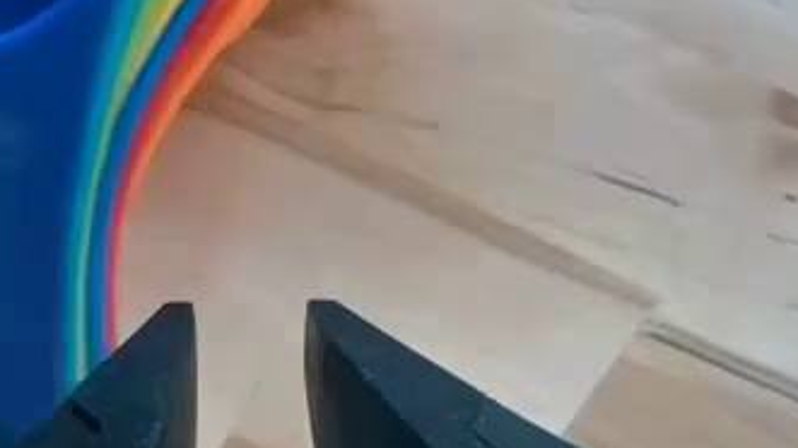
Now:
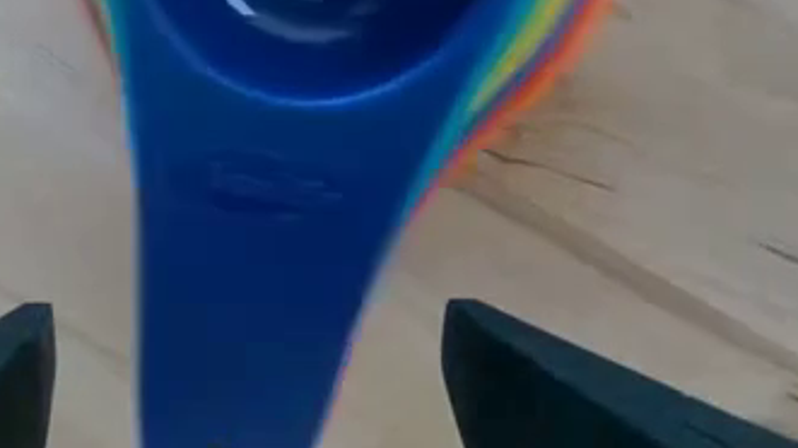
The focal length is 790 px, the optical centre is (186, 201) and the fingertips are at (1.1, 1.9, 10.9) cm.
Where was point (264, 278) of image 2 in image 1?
out of view
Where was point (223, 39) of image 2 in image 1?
out of view
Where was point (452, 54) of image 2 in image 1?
out of view
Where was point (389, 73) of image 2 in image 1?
[39, 8]
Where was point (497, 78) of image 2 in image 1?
[164, 5]
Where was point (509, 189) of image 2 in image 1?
[336, 139]
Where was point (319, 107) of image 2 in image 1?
out of view
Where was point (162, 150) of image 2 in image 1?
out of view
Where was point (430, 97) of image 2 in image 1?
[78, 28]
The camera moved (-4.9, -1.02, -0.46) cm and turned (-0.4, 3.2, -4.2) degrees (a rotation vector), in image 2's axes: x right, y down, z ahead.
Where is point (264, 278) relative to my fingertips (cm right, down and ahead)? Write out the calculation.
Same point in image 1: out of view, so can't triangulate
Depth ~ 11.9 cm
Right of the camera = (x - centre x) * depth / focal length = (264 - 186) * 11.9 / 790 = 1.2 cm
Down from the camera = (y - centre y) * depth / focal length = (278 - 201) * 11.9 / 790 = 1.2 cm
From the fingertips = (right, down, depth) - fingertips = (1.2, 1.2, 11.9) - (1.1, 1.9, 10.9) = (0.1, -0.7, 1.0) cm
Between the fingers? maybe
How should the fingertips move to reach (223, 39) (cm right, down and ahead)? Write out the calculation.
Same point in image 1: out of view, so can't triangulate
Depth ~ 11.4 cm
Right of the camera = (x - centre x) * depth / focal length = (223 - 186) * 11.4 / 790 = 0.5 cm
Down from the camera = (y - centre y) * depth / focal length = (39 - 201) * 11.4 / 790 = -2.3 cm
From the fingertips = (right, down, depth) - fingertips = (0.5, -2.3, 11.4) - (1.1, 1.9, 10.9) = (-0.6, -4.2, 0.5) cm
Between the fingers? no
